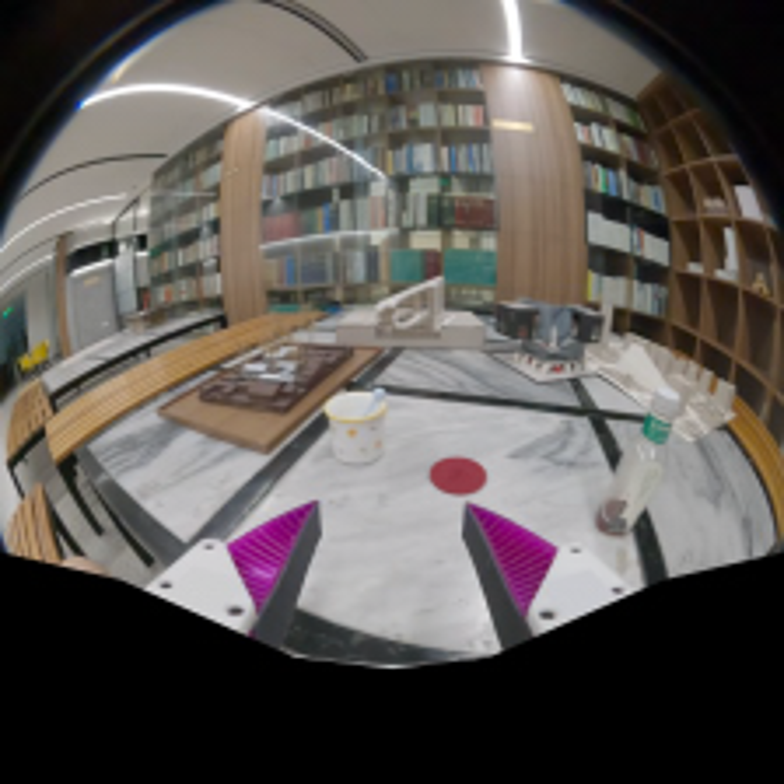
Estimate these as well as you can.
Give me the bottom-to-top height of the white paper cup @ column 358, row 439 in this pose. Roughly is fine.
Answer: ~92 millimeters
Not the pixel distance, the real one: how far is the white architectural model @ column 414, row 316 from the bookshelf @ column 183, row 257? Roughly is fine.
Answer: ~3850 millimeters
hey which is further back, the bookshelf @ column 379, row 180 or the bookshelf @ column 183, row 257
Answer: the bookshelf @ column 183, row 257
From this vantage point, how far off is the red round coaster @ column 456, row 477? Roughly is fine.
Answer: ~452 millimeters
